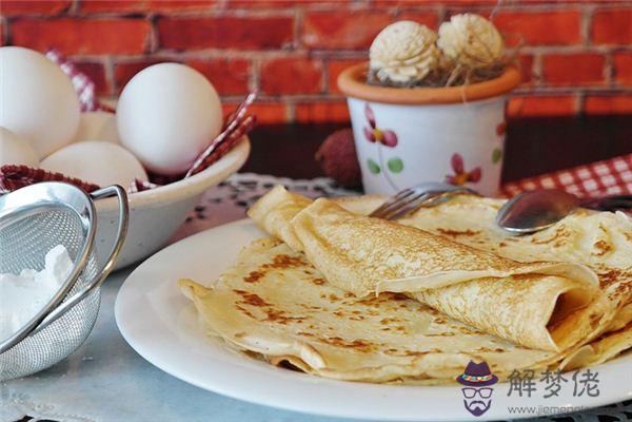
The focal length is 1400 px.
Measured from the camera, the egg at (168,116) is 77.3 cm away.
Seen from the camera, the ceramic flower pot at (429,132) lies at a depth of 83.0 cm.
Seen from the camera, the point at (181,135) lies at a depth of 77.4 cm.
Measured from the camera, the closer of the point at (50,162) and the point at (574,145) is the point at (50,162).
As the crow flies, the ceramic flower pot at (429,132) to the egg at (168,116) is 15.9 cm.
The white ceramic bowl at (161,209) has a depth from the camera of 72.6 cm.
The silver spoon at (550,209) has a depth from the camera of 74.2 cm.
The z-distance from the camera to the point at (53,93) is 76.1 cm.
